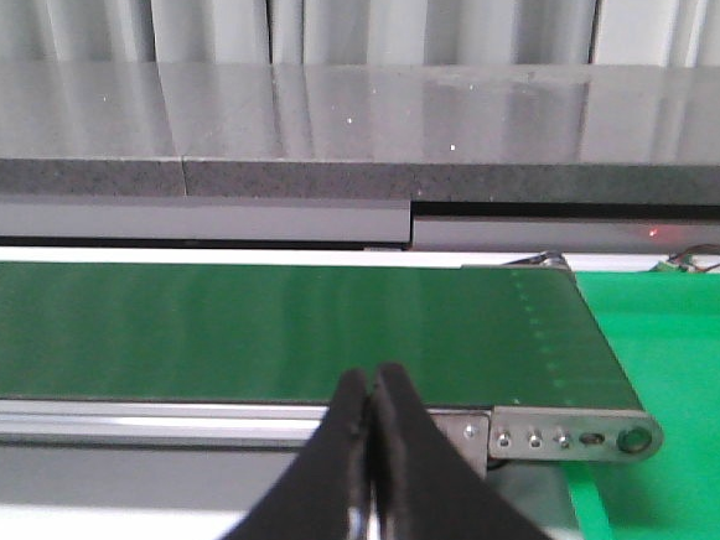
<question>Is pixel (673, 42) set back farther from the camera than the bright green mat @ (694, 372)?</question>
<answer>Yep.</answer>
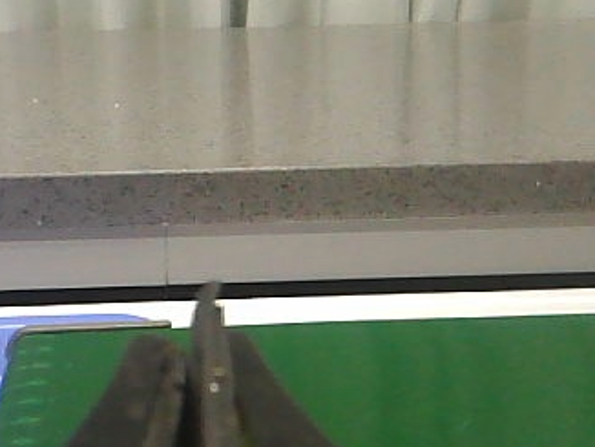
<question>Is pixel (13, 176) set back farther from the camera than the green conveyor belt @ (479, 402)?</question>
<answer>Yep.</answer>
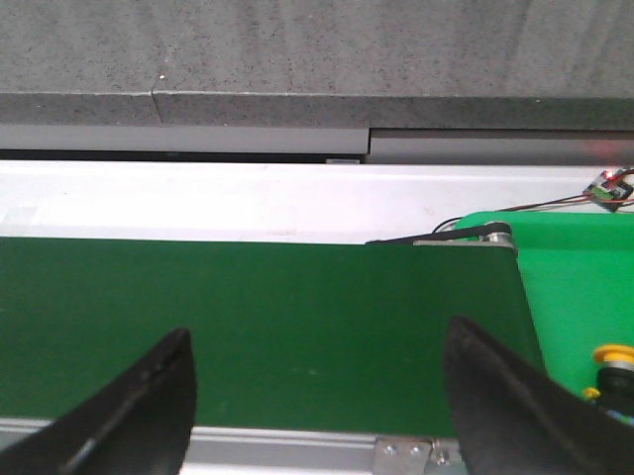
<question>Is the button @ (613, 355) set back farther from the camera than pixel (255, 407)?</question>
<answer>Yep.</answer>
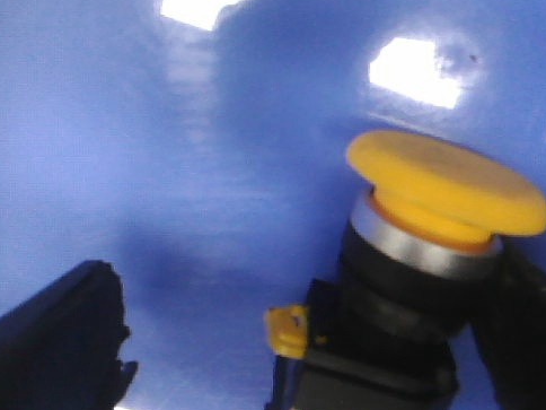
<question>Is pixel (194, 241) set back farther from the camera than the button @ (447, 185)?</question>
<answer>Yep.</answer>
